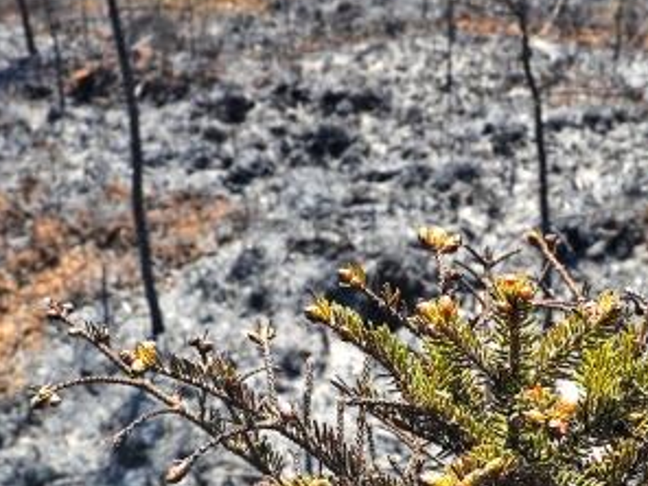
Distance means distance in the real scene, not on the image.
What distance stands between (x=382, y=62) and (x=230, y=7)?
8294 mm

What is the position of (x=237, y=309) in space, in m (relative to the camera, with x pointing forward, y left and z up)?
(10.99, 1.00, -0.80)

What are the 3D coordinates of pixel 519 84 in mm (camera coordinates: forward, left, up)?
(17591, -4182, 3389)

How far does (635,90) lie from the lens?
16.2 meters

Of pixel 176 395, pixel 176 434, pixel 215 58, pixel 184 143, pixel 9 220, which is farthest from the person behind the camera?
pixel 215 58

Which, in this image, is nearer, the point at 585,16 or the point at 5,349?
the point at 5,349

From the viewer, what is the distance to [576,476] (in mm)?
1909

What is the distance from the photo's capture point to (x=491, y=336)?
7.16ft

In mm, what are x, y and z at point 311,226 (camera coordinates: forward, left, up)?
(12430, 123, 252)

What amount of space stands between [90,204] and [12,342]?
341 centimetres

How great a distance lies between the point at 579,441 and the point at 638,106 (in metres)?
15.0

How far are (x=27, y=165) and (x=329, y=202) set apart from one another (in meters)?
5.51

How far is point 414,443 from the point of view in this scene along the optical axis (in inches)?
86.5

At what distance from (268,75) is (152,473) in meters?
11.9

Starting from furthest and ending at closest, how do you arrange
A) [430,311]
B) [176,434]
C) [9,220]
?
[9,220], [176,434], [430,311]

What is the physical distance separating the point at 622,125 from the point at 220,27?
1310cm

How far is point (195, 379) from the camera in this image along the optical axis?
2.05m

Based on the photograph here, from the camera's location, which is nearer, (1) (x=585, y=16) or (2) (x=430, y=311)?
(2) (x=430, y=311)

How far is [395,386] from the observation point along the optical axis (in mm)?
2252

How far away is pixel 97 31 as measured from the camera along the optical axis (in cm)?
2372

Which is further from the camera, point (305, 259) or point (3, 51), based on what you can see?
point (3, 51)

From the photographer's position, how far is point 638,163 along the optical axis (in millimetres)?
13264

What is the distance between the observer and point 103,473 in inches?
343
